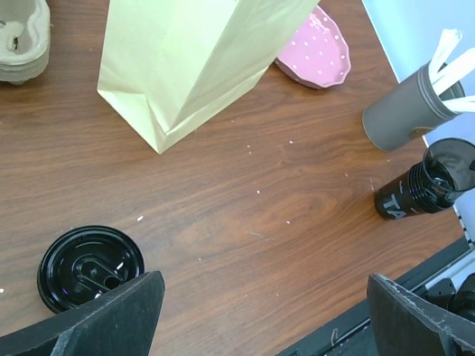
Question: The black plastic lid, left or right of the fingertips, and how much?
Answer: 0.180 m left

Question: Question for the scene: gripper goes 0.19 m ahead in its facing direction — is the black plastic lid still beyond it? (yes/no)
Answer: No

